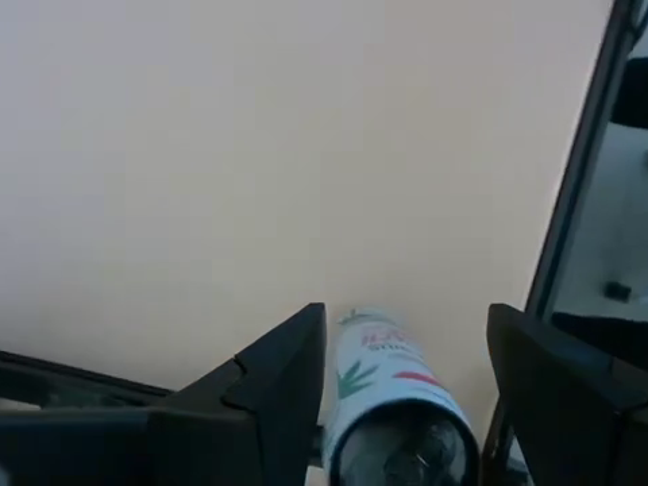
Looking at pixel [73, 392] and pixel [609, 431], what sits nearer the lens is pixel [609, 431].
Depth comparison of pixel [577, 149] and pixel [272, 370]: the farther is pixel [577, 149].
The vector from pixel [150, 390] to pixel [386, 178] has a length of 21 centimetres.
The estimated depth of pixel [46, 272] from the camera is 28 centimetres.
